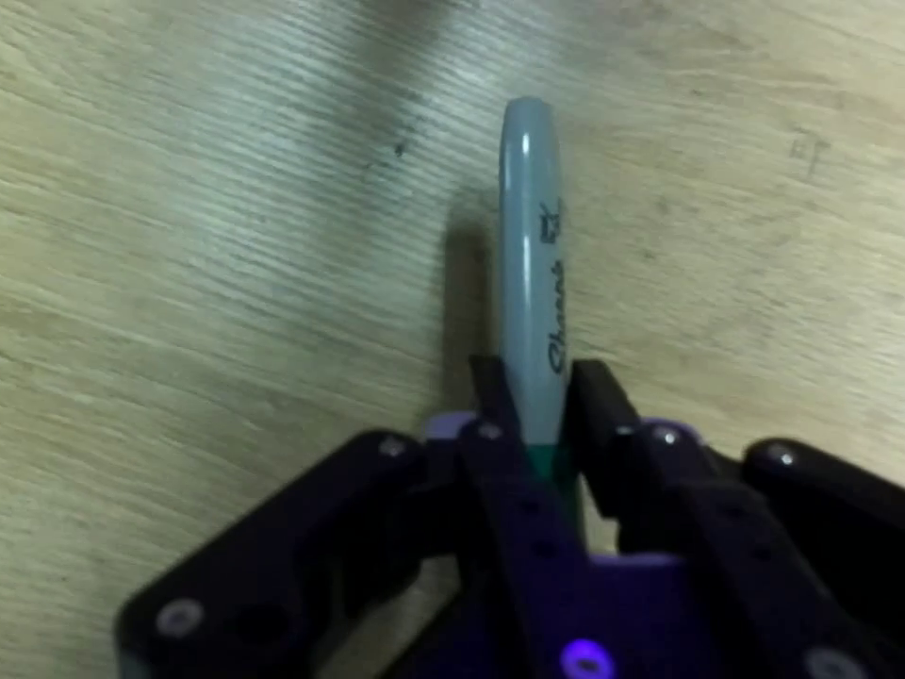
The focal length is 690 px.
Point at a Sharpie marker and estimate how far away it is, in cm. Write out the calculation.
Pixel: (531, 236)
Endpoints: (493, 289), (563, 286)
Size in pixels = √((563 - 493)² + (289 - 286)²) = 70 px
Actual size ≈ 1.7 cm
Distance = focal length · actual size / size in pixels = 690 · 1.7 / 70 = 16.8 cm
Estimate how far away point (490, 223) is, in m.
0.218
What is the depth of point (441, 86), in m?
0.222
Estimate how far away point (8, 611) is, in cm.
18.8
